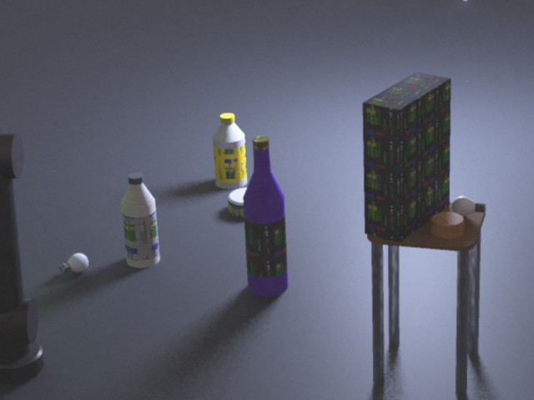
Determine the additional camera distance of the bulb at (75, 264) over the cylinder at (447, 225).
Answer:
1.7 feet
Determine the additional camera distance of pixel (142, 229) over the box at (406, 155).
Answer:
1.9 feet
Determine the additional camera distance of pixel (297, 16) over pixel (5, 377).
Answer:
6.0 feet
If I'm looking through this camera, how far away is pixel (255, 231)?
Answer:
8.4 feet
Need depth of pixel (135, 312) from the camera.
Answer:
8.5 feet
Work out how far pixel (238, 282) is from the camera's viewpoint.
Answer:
8.7 feet
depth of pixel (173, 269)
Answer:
8.9 feet
